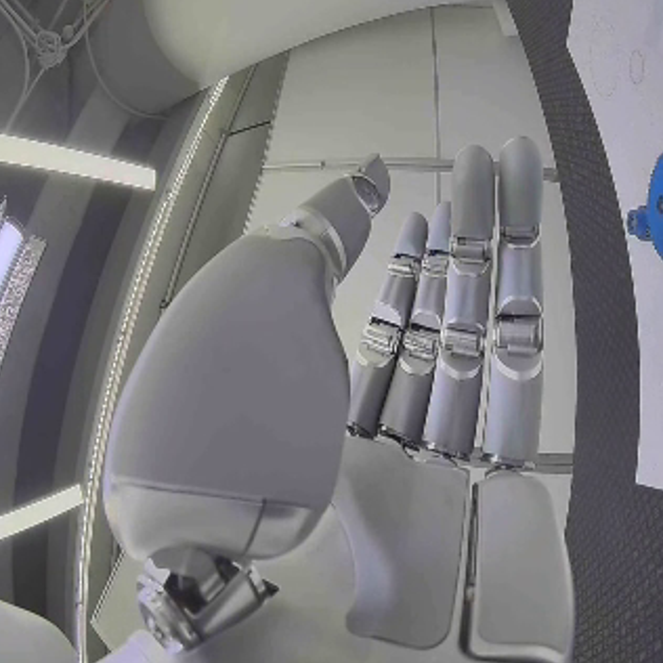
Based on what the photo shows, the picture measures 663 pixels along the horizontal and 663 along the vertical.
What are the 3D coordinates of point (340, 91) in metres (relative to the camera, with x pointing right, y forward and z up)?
(0.059, 1.276, 1.005)

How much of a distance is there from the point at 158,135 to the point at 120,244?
71.3 centimetres

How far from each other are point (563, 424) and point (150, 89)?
2.499 meters

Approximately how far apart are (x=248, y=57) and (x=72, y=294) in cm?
151.5

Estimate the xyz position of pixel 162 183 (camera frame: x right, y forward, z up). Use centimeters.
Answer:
(-96.0, 134.3, 64.3)

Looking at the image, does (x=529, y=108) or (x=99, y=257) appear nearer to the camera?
(x=529, y=108)

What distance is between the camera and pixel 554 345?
31.72 inches

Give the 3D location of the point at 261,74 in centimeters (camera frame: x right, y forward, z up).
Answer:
(-57.3, 188.4, 166.6)

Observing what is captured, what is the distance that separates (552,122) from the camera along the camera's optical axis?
301 millimetres

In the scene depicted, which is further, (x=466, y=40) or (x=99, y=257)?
(x=99, y=257)

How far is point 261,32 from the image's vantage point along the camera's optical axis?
1003 millimetres

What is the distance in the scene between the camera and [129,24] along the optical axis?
93.5 centimetres

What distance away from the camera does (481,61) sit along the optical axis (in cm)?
97.1

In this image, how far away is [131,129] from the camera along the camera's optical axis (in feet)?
4.772

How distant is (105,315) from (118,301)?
0.454 feet

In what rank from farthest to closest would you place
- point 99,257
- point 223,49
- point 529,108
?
1. point 99,257
2. point 223,49
3. point 529,108

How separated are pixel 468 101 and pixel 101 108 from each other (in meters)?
2.119

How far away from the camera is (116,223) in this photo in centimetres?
148.6

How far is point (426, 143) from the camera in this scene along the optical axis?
1.045 meters

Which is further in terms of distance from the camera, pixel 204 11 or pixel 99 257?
pixel 99 257

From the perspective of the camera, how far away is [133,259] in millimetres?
1263

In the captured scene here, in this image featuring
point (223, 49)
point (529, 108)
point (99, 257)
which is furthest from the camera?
point (99, 257)

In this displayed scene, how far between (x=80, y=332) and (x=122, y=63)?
1.382 m
